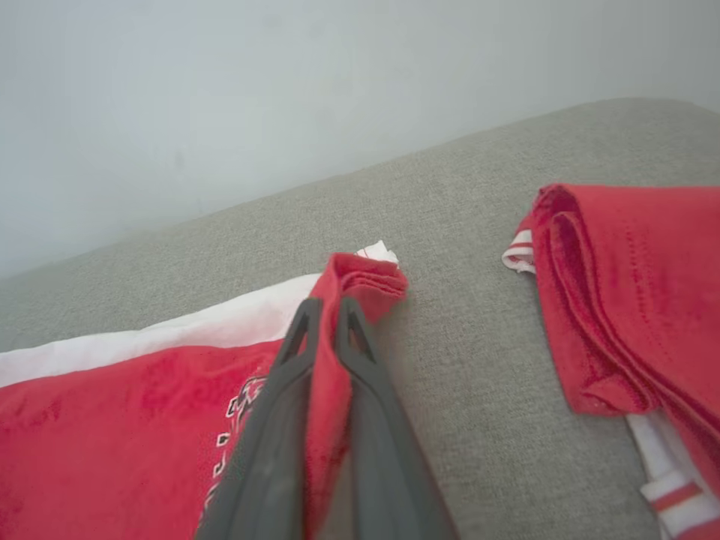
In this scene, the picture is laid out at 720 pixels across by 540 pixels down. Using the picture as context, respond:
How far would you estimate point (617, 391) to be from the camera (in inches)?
5.00

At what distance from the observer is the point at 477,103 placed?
1.387ft

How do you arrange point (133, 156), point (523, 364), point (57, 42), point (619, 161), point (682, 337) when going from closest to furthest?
point (682, 337)
point (523, 364)
point (619, 161)
point (57, 42)
point (133, 156)

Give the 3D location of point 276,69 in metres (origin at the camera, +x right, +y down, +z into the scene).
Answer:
(-0.085, -0.202, 0.379)

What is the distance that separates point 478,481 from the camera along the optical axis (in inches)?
5.14

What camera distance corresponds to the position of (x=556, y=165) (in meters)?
0.260

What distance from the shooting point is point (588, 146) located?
0.275 m

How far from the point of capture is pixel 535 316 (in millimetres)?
172

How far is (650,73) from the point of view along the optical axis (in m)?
0.419

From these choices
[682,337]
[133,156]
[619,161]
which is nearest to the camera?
[682,337]

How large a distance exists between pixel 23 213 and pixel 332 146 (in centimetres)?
40.5

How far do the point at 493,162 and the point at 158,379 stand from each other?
10.23 inches

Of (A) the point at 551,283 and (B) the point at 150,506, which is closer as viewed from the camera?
(B) the point at 150,506

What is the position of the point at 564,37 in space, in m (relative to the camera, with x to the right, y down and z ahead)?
(0.205, -0.233, 0.389)

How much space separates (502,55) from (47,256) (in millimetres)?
626

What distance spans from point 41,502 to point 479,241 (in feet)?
0.824

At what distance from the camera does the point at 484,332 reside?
6.81 inches

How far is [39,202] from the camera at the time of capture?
0.440 metres

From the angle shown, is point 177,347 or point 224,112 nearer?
point 177,347

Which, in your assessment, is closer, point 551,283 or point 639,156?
point 551,283

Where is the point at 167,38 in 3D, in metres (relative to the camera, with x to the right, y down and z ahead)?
(-0.183, -0.221, 0.352)

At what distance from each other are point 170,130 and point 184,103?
3.6 centimetres

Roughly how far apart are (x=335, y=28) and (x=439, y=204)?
0.753ft
